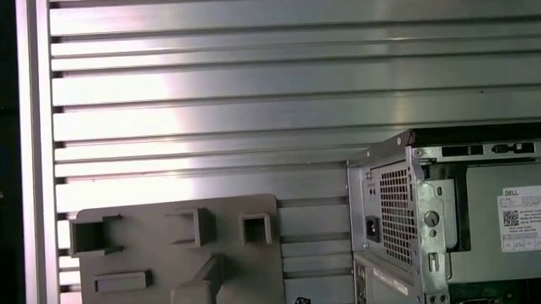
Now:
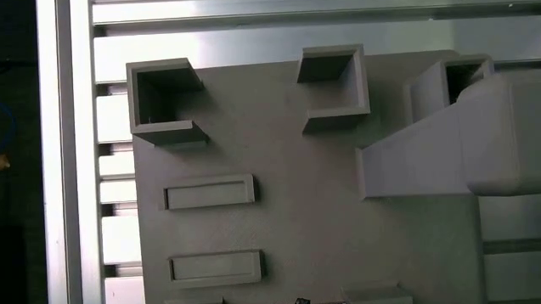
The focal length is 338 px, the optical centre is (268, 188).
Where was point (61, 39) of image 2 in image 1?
[37, 185]
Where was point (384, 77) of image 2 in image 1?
[227, 211]
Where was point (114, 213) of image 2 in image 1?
[69, 290]
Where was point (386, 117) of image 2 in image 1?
[227, 235]
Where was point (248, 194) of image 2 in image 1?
[142, 283]
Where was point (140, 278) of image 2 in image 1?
out of view
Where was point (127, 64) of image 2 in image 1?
[70, 219]
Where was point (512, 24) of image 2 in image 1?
[308, 176]
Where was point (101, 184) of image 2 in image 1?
[60, 273]
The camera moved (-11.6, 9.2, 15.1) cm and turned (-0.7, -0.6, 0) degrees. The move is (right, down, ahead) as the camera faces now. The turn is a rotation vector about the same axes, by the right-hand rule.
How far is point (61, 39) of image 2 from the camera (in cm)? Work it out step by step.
Match in image 1: (37, 185)
Lens distortion: small
With the camera's turn undone = (37, 185) rotated by (0.7, 0.6, 0) degrees = (42, 181)
Parallax in y = 181 − 39 = 142 px
Pixels from centre = 181 − 188 = -7 px
Depth = (focal length × move down − pixels from centre × move ahead) / parallax = (338 × 9.2 − (-7) × 15.1) / 142 = (3109.6 − (-105.7)) / 142 = 3215.3 / 142 = 22.6 cm
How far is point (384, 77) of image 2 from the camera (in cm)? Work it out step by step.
Match in image 1: (227, 211)
Lens distortion: small
With the camera's turn undone = (227, 211) rotated by (0.7, 0.6, 0) degrees = (231, 207)
Parallax in x = 231 − 384 = -153 px
Pixels from centre = 231 − 268 = -37 px
Depth = (focal length × move right − pixels from centre × move ahead) / parallax = (338 × (-11.6) − (-37) × 15.1) / (-153) = (-3920.8 − (-558.7)) / (-153) = -3362.1 / (-153) = 22.0 cm
